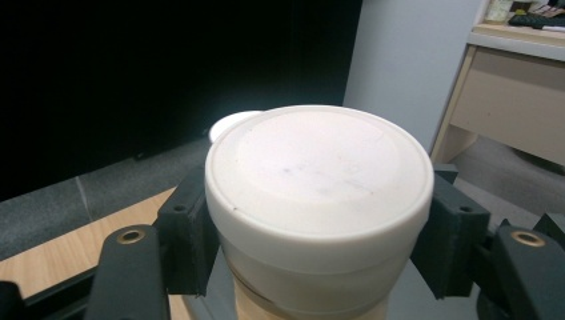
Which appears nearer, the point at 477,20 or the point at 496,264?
the point at 496,264

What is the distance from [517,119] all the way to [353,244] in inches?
55.74

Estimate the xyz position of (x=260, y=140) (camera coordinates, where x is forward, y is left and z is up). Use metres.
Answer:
(0.077, 0.006, 0.005)

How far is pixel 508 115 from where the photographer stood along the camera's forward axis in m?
1.15

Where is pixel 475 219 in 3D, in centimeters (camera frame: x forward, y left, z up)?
(6.9, -4.6, -1.4)

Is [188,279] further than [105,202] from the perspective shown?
No

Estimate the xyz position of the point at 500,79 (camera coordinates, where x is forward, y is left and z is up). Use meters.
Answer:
(1.114, -0.846, 0.312)

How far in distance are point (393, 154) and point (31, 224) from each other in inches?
67.56

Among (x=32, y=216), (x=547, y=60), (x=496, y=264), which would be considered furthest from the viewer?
(x=32, y=216)

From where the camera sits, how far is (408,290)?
0.24m

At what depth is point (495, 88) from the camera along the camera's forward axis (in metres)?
1.14

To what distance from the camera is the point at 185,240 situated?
71 millimetres

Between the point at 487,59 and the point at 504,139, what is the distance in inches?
13.33

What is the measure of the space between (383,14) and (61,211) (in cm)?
174.9

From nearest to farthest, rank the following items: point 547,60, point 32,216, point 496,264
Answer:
point 496,264 < point 547,60 < point 32,216

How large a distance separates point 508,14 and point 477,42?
0.16 metres

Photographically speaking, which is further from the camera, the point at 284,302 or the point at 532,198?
the point at 532,198

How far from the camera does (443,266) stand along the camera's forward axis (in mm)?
74

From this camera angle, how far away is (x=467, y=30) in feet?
3.65

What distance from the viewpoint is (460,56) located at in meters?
1.16

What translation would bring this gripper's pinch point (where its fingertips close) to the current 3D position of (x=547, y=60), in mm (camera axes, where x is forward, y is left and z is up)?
(880, -903, 348)

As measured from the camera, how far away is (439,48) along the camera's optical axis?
1.20 m

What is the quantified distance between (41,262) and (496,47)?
1428 millimetres

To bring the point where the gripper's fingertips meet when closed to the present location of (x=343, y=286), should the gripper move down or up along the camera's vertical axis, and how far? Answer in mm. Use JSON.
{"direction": "down", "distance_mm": 21}

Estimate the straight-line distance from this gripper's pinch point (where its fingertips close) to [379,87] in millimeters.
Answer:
1482

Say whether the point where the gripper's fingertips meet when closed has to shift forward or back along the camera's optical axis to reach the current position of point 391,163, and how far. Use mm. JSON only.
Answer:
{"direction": "back", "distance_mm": 42}

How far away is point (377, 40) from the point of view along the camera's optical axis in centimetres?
135.7
